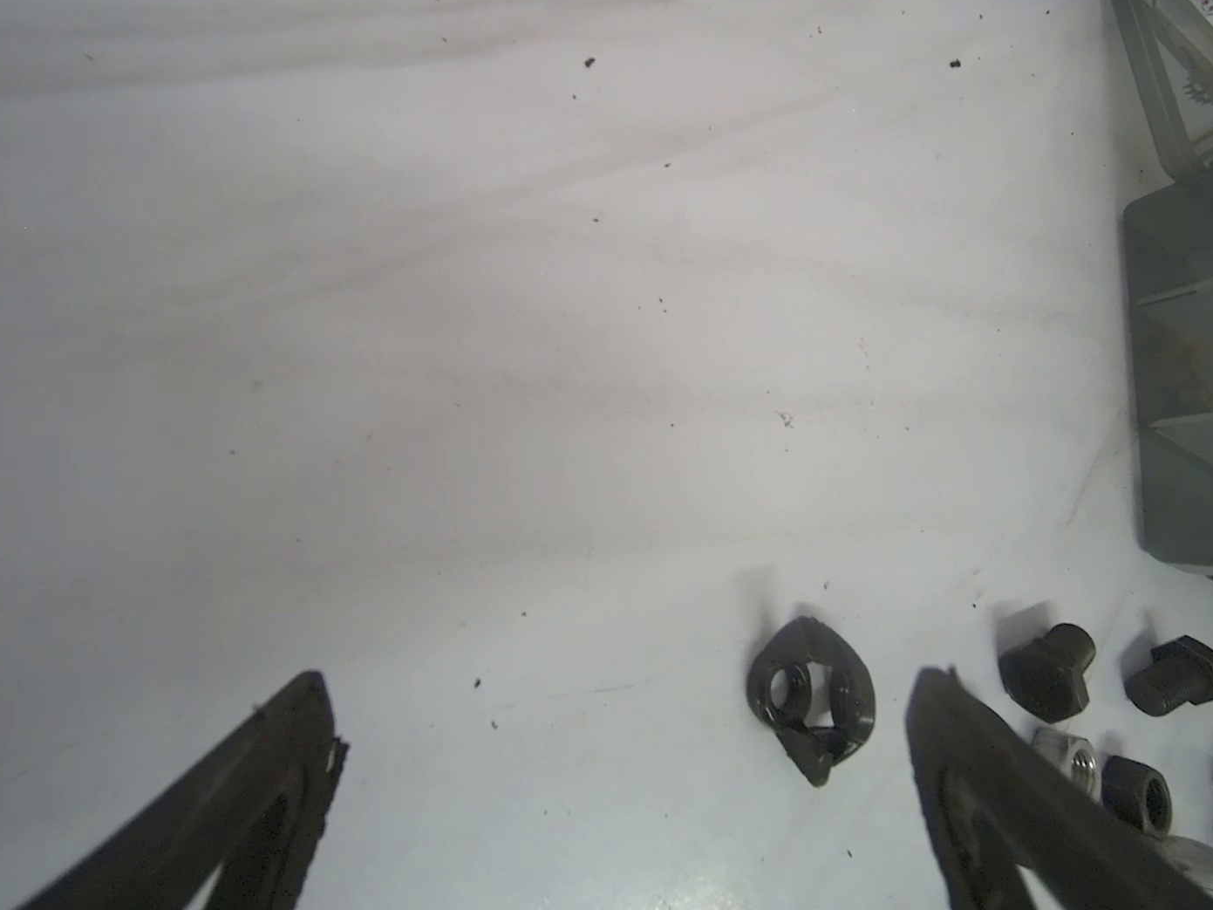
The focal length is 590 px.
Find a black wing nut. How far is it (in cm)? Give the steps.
Pixel: (811, 706)
Endpoints: (771, 730), (860, 658)
Span in the image = √((860 - 771)² + (730 - 658)²) = 114 px
Real span ≈ 3.3 cm
Depth = focal length × real span / span in the image = 590 × 3.3 / 114 = 17.1 cm
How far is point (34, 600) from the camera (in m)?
0.108
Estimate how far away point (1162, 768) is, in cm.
26.0
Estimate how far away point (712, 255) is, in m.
0.196
